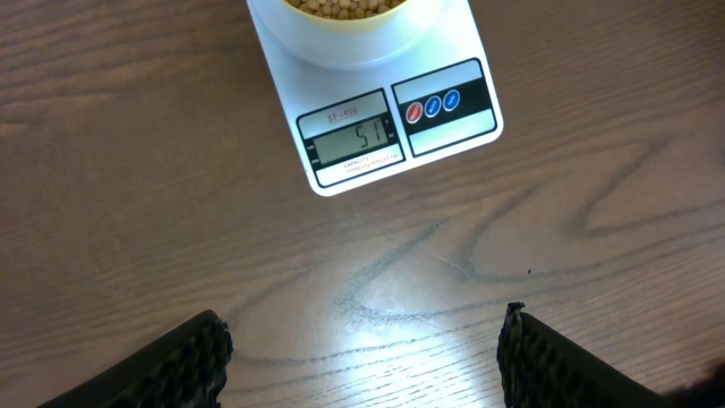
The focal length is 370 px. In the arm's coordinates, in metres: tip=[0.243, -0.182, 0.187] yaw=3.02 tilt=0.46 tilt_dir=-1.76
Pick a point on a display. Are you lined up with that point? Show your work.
Display: pixel (356, 139)
Where the gripper would land: (356, 247)
Gap right in the image ≈ -0.002 m
Gap up in the image ≈ 0.080 m
Image right, in the arm's axes = (cos(yaw), sin(yaw)) = (cos(3.02), sin(3.02)) = (-0.993, 0.121)
Image up, in the arm's axes = (-sin(yaw), cos(yaw)) = (-0.121, -0.993)
Move = gap right × image right + gap up × image up = -0.002 × (-0.993, 0.121) + 0.080 × (-0.121, -0.993) = (-0.008, -0.080) m
Goal = tip + move = (0.243, -0.182) + (-0.008, -0.080) = (0.235, -0.262) m
Length of the move = √((-0.008)² + (-0.080)²) = 0.080 m
Lined up (within 0.02 m)? 0.080 ≥ 0.02, so no
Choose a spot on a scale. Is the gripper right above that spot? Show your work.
Scale: pixel (397, 111)
Where the gripper would land: (356, 247)
Gap right in the image ≈ 0.028 m
Gap up in the image ≈ 0.101 m
Image right, in the arm's axes = (cos(yaw), sin(yaw)) = (cos(3.02), sin(3.02)) = (-0.993, 0.121)
Image up, in the arm's axes = (-sin(yaw), cos(yaw)) = (-0.121, -0.993)
Move = gap right × image right + gap up × image up = 0.028 × (-0.993, 0.121) + 0.101 × (-0.121, -0.993) = (-0.040, -0.097) m
Goal = tip + move = (0.243, -0.182) + (-0.040, -0.097) = (0.203, -0.279) m
Length of the move = √((-0.040)² + (-0.097)²) = 0.105 m
Lined up (within 0.02 m)? 0.105 ≥ 0.02, so no
